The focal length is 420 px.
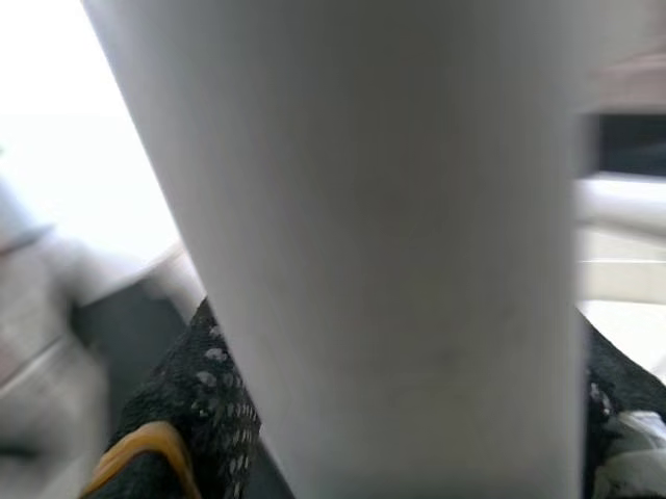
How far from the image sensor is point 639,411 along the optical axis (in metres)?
0.058

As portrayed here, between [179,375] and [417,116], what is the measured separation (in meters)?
0.049

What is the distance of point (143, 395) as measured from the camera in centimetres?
6.1

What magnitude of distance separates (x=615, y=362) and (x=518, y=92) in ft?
0.147

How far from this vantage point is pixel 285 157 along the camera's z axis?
4.8 cm

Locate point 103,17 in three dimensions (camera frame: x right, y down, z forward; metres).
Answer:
(-0.028, -0.027, 0.050)

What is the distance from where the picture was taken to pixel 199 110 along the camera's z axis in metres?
0.049

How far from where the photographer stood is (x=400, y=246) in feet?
0.169

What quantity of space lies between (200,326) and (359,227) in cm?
3.5

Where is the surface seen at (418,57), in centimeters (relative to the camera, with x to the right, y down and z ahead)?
(0.8, -1.9, 4.3)

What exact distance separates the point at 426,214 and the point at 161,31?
3.7 centimetres

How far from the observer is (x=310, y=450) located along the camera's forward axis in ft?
0.200

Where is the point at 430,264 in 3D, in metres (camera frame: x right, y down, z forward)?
(0.012, 0.003, 0.053)

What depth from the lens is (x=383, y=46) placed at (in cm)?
4.3

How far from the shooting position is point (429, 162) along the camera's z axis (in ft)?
0.157

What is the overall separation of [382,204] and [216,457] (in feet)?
0.146

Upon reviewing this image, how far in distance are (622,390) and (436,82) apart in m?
0.051

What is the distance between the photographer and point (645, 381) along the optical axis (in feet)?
0.201
